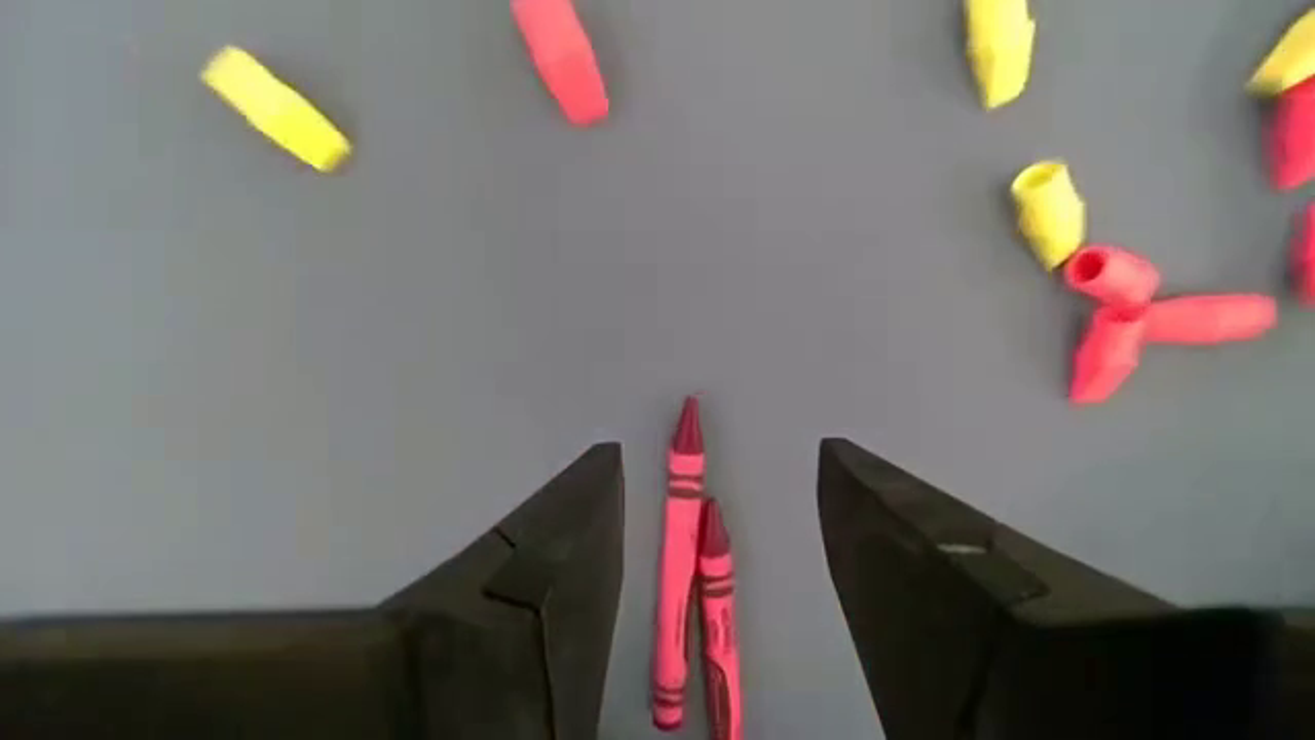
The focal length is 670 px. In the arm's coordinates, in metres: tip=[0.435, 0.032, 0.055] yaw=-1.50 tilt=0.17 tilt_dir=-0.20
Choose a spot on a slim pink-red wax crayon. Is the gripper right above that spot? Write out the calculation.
Slim pink-red wax crayon: pixel (687, 442)
Going straight down, the gripper lands at: (690, 404)
Offset right in the picture ≈ -0.001 m
Offset up in the picture ≈ -0.009 m
Picture right, in the arm's axes = (cos(yaw), sin(yaw)) = (cos(-1.50), sin(-1.50)) = (0.071, -0.997)
Picture up, in the arm's axes = (-sin(yaw), cos(yaw)) = (0.997, 0.071)
Move = offset right × picture right + offset up × picture up = -0.001 × (0.071, -0.997) + (-0.009) × (0.997, 0.071) = (-0.009, 0.000) m
New position = tip + move = (0.435, 0.032) + (-0.009, 0.000) = (0.426, 0.032) m
Distance to move = √((-0.009)² + 0.000²) = 0.009 m
Lined up (within 0.02 m)? 0.009 < 0.02, so yes
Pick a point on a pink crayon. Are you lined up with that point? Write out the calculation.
Pink crayon: pixel (714, 543)
Going straight down, the gripper lands at: (690, 404)
Offset right in the picture ≈ 0.007 m
Offset up in the picture ≈ -0.036 m
Picture right, in the arm's axes = (cos(yaw), sin(yaw)) = (cos(-1.50), sin(-1.50)) = (0.071, -0.997)
Picture up, in the arm's axes = (-sin(yaw), cos(yaw)) = (0.997, 0.071)
Move = offset right × picture right + offset up × picture up = 0.007 × (0.071, -0.997) + (-0.036) × (0.997, 0.071) = (-0.035, -0.010) m
New position = tip + move = (0.435, 0.032) + (-0.035, -0.010) = (0.400, 0.022) m
Distance to move = √((-0.035)² + (-0.010)²) = 0.036 m
Lined up (within 0.02 m)? 0.036 ≥ 0.02, so no
